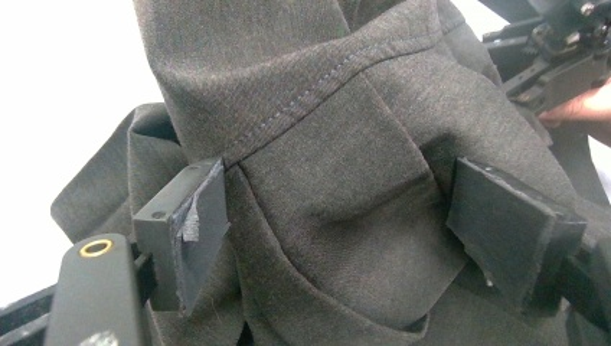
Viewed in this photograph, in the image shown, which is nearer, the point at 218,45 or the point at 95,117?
the point at 218,45

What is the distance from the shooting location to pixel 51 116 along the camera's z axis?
0.738ft

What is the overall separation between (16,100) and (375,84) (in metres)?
0.262

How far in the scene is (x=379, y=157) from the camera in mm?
111

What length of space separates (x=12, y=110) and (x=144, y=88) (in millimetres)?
87

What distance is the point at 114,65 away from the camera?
0.262 metres

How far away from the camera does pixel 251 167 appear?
11.5 centimetres

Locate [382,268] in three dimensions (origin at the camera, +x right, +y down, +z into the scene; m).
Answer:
(0.033, 0.041, 0.135)

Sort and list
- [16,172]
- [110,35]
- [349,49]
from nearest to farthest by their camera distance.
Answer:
1. [349,49]
2. [16,172]
3. [110,35]

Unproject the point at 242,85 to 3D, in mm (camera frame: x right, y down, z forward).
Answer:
(-22, -30, 107)

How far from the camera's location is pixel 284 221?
118mm

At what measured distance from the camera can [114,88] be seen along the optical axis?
9.87 inches

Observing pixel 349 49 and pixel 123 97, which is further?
pixel 123 97

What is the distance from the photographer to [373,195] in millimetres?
116

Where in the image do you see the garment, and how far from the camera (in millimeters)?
[324, 108], 110 millimeters

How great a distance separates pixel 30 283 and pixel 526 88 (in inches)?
14.06

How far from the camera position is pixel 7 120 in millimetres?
215

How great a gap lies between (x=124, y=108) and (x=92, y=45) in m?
0.077
